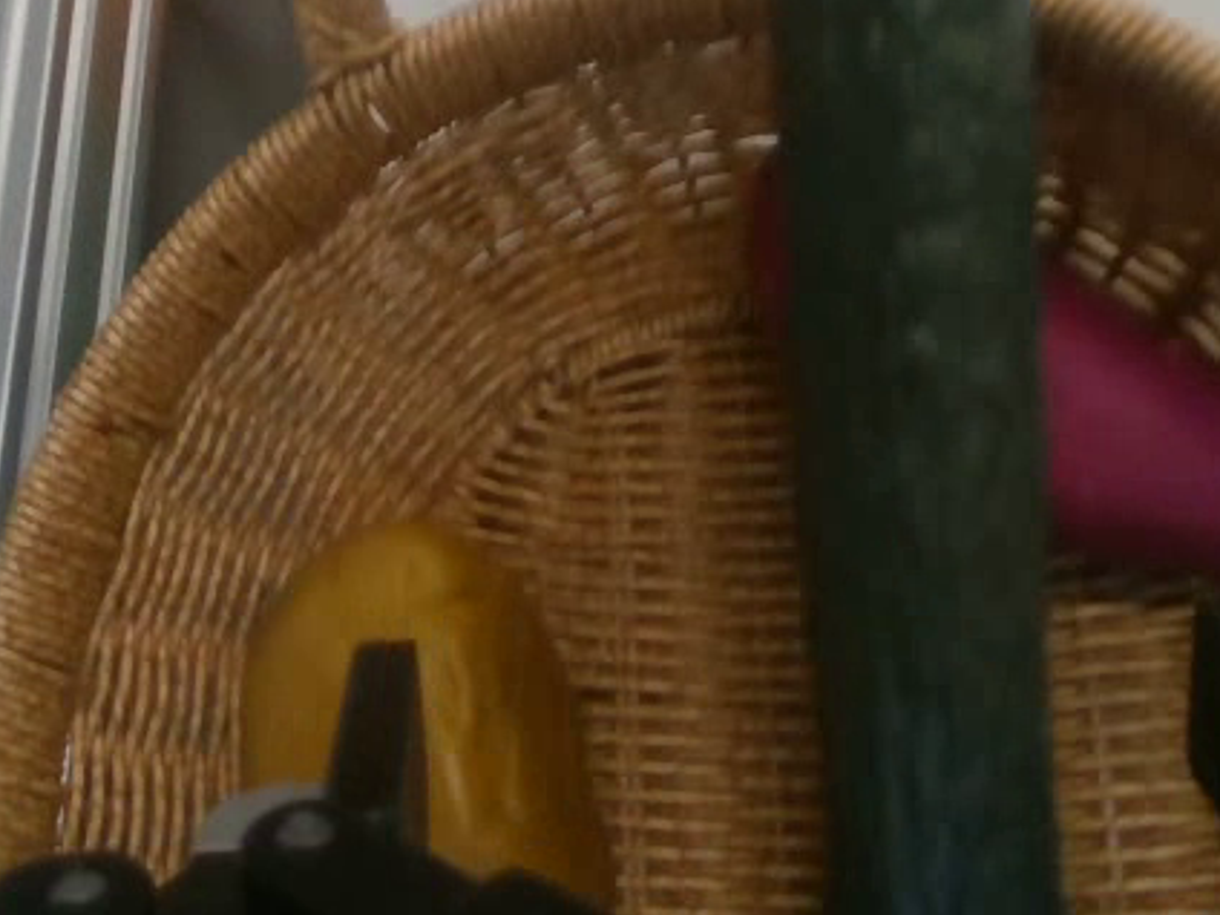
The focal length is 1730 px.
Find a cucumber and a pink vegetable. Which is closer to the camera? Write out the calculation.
Cucumber: pixel (902, 10), depth: about 24.4 cm
Pink vegetable: pixel (1172, 473), depth: about 27.6 cm
Depths: 24.4 < 27.6
Closer to the camera: cucumber
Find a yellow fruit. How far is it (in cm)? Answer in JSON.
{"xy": [507, 758], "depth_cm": 28.8}
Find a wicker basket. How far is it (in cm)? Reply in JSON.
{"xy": [456, 300], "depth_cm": 35.0}
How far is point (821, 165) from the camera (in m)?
0.254
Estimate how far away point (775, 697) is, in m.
0.324
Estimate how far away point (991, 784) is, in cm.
24.5
